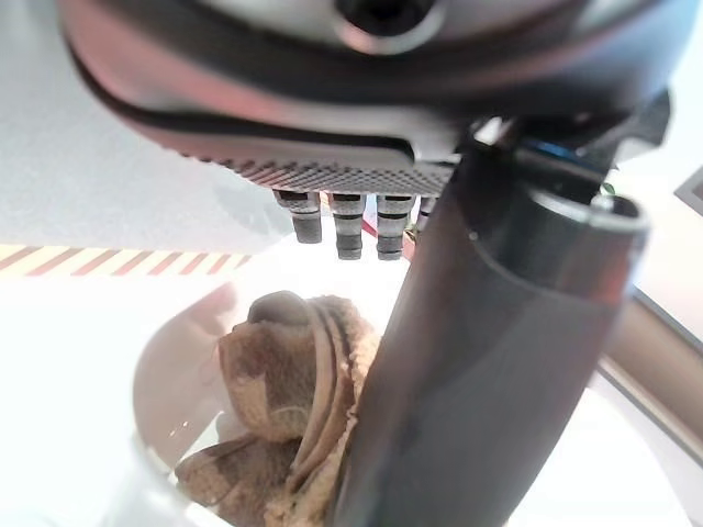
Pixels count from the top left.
The surface at (x=450, y=492) vs the surface at (x=297, y=463): is the first one nearer the camera? Answer yes or no.
yes

Estimate how far from the lens the surface at (x=434, y=410) is.
~77 millimetres

Estimate the camera's range to the surface at (x=523, y=405).
~68 millimetres

How far from the surface at (x=138, y=484) is the surface at (x=297, y=463)?
~98 millimetres

Give me the range from the camera to the surface at (x=138, y=484).
~168 millimetres

